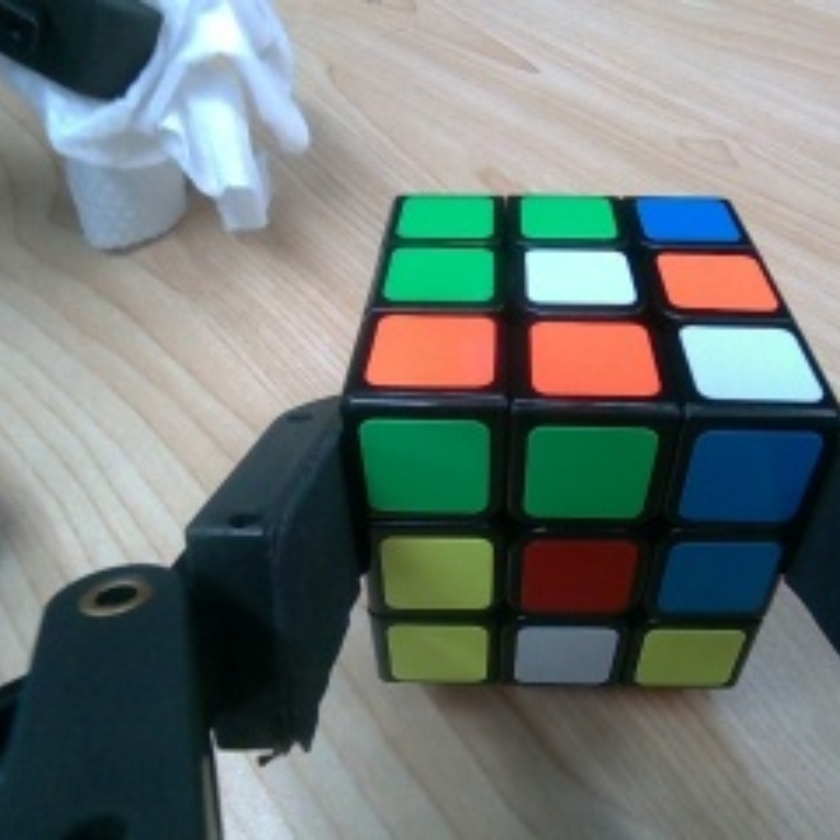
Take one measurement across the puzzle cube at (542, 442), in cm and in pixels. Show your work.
Real size ≈ 5.1 cm
Endpoints: (348, 442), (834, 442)
Apparent size = 834 - 348 = 486 px
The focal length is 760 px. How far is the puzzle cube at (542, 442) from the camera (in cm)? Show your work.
Distance = focal length * real size / apparent size = 760 * 5.1 / 486 = 8.0 cm
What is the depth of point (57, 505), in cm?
15.7
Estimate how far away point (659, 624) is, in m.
0.098
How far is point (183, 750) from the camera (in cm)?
4.7
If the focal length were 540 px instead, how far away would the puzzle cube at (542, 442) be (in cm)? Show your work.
Distance = focal length * real size / apparent size = 540 * 5.1 / 486 = 5.7 cm
